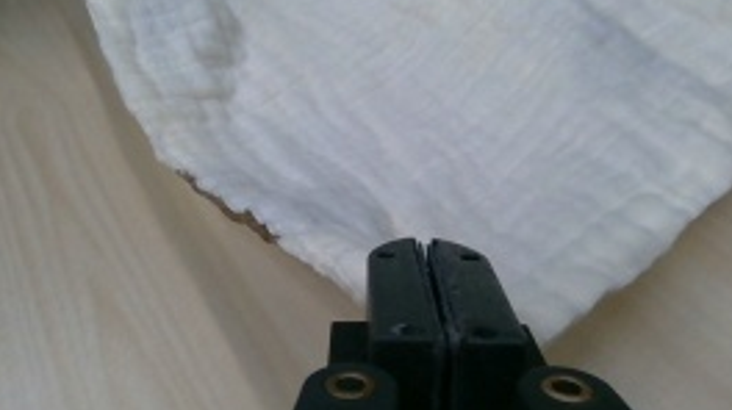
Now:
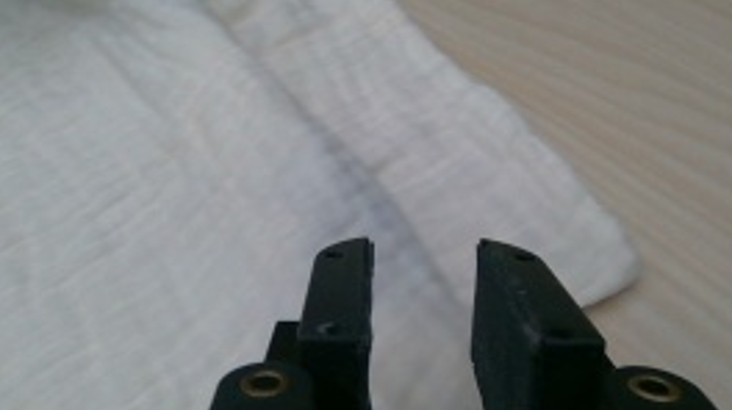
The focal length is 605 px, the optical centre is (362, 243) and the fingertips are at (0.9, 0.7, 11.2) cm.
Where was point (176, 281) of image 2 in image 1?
[445, 98]
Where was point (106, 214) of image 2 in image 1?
[371, 61]
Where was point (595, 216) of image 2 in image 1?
out of view
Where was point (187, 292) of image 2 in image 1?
[456, 103]
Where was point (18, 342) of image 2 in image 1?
[320, 142]
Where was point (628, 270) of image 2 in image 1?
out of view
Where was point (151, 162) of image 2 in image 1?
[398, 23]
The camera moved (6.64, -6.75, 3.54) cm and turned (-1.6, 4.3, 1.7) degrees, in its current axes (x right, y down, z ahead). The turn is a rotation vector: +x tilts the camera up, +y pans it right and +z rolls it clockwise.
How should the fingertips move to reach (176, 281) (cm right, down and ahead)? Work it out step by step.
Same point in image 1: (445, 98)
Lens distortion: small
Without the rotation = (445, 98) rotated by (1.6, -4.3, -1.7) degrees = (395, 79)
Shift in x = 395 - 176 = 219 px
Pixels from centre = 395 - 362 = 33 px
Depth = (focal length * move right - pixels from centre * move ahead) / shift = (605 * 6.64 - 33 * 3.54) / 219 = (4017.2 - 116.82) / 219 = 3900.38 / 219 = 17.8 cm
Right of the camera = (x - centre x) * depth / focal length = (176 - 362) * 17.8 / 605 = -5.5 cm
Down from the camera = (y - centre y) * depth / focal length = (281 - 243) * 17.8 / 605 = 1.1 cm
Offset = (right, down, depth) - fingertips = (-5.5, 1.1, 17.8) - (0.9, 0.7, 11.2) = (-6.4, 0.4, 6.6) cm
Is that point where the fingertips would close? no
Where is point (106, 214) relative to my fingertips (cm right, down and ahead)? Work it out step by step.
Same point in image 1: (371, 61)
Lens distortion: small
Without the rotation = (371, 61) rotated by (1.6, -4.3, -1.7) degrees = (320, 43)
Shift in x = 320 - 106 = 214 px
Pixels from centre = 320 - 362 = -42 px
Depth = (focal length * move right - pixels from centre * move ahead) / shift = (605 * 6.64 - (-42) * 3.54) / 214 = (4017.2 - (-148.68)) / 214 = 4165.88 / 214 = 19.5 cm
Right of the camera = (x - centre x) * depth / focal length = (106 - 362) * 19.5 / 605 = -8.3 cm
Down from the camera = (y - centre y) * depth / focal length = (214 - 243) * 19.5 / 605 = -0.9 cm
Offset = (right, down, depth) - fingertips = (-8.3, -0.9, 19.5) - (0.9, 0.7, 11.2) = (-9.2, -1.6, 8.3) cm
Is that point where the fingertips would close? no
